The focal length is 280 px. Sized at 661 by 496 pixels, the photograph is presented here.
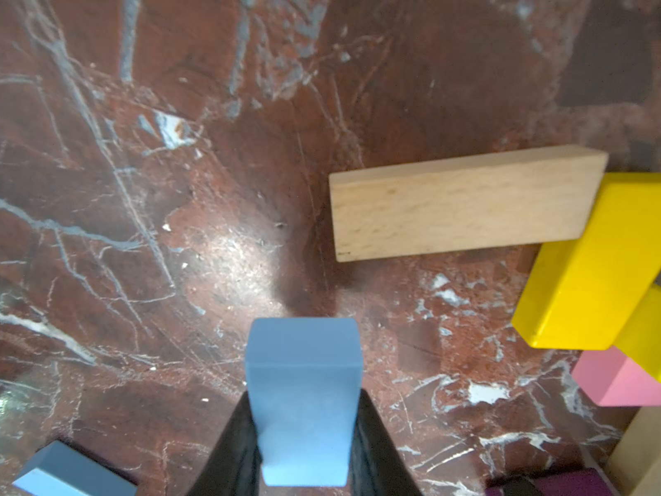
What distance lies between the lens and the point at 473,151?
93 mm

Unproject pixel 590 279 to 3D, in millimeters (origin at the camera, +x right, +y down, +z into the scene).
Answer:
(85, 10, 99)

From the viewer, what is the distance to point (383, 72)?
8.2cm

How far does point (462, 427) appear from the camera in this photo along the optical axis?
0.515 feet

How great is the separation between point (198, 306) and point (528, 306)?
5.20 inches

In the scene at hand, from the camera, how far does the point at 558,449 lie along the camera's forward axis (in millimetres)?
168

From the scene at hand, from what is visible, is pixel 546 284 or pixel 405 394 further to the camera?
pixel 405 394

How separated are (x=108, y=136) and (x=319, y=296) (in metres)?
0.09

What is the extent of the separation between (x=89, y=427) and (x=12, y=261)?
104 millimetres

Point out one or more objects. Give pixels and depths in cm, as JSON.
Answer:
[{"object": "yellow block", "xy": [605, 266], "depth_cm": 9.7}, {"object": "pink block", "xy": [632, 388], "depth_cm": 12.3}, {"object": "tan block", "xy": [464, 201], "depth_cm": 8.5}, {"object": "light blue block", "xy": [303, 369], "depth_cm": 6.7}]

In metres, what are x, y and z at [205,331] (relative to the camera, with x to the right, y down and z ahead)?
(-0.056, 0.035, 0.121)

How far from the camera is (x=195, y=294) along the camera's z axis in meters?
0.11

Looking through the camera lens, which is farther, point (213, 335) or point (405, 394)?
point (405, 394)

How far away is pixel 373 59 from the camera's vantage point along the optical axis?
0.08 metres

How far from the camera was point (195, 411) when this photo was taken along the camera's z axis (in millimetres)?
145

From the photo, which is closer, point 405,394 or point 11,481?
point 405,394

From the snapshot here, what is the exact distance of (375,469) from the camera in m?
0.07

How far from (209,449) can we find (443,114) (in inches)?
7.80
